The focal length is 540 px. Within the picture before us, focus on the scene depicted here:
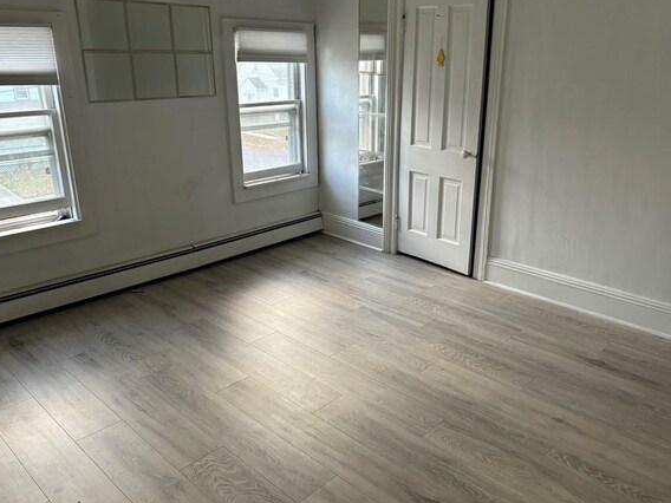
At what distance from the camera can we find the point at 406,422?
8.22 ft

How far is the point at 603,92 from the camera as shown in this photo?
123 inches

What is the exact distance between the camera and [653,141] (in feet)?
9.84

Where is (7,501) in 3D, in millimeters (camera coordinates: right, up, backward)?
(-1247, -950, -2104)

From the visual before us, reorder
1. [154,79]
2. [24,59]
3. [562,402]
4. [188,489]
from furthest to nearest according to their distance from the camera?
[154,79], [24,59], [562,402], [188,489]

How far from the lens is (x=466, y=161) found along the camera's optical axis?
152 inches

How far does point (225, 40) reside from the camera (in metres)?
4.04

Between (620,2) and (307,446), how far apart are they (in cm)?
288

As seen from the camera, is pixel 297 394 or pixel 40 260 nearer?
pixel 297 394

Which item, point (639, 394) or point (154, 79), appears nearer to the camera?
point (639, 394)

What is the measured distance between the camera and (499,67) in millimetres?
3515

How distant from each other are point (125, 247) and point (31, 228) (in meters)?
0.63

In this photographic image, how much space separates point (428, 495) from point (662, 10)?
2730 millimetres

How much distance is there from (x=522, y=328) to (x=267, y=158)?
257cm

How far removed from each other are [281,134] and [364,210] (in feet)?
3.27

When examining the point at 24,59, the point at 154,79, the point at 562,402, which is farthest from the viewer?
the point at 154,79

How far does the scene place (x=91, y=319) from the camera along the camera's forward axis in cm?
353

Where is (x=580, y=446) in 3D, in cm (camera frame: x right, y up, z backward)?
(107, -85, -234)

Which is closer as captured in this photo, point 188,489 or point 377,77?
point 188,489

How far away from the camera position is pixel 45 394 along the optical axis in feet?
9.02

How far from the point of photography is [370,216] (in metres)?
4.73

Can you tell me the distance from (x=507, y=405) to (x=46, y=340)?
8.71ft

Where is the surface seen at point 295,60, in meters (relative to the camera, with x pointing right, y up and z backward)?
(-0.33, 1.62, -4.53)
